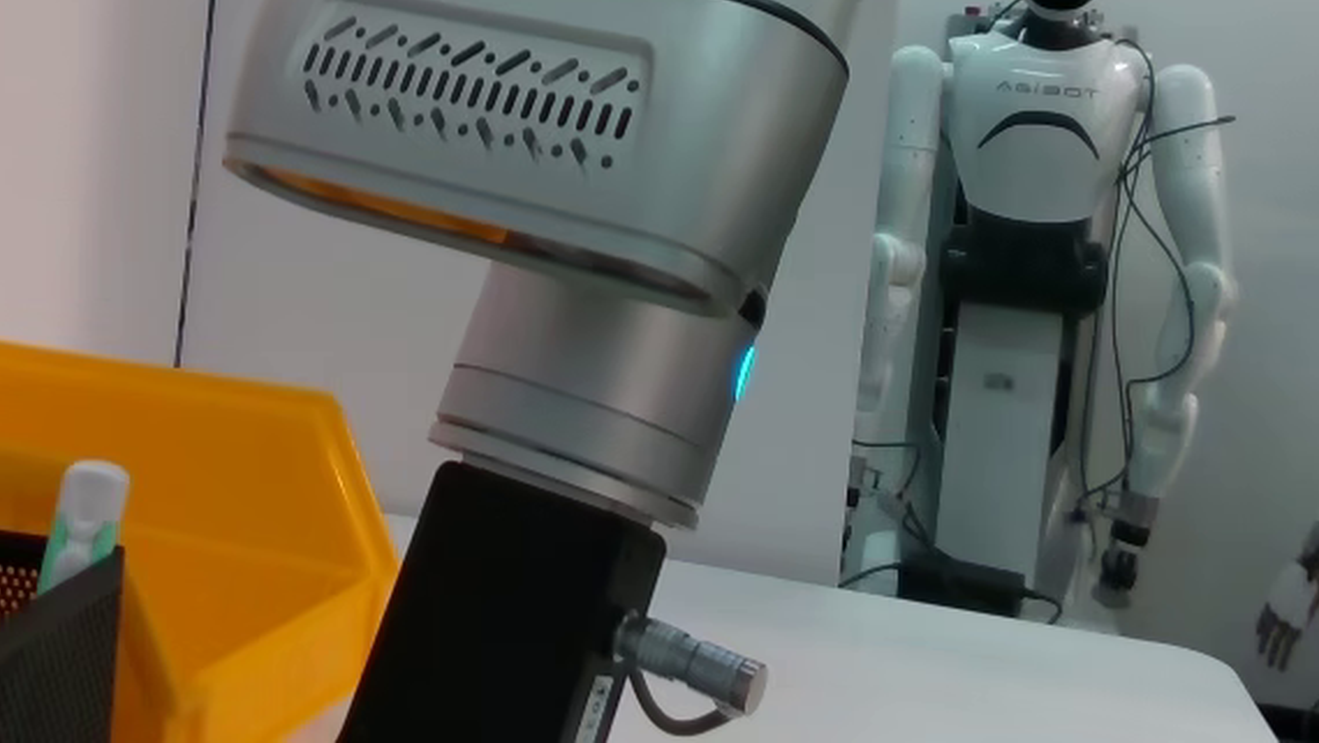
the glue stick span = 0.027 m
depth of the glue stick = 0.338 m
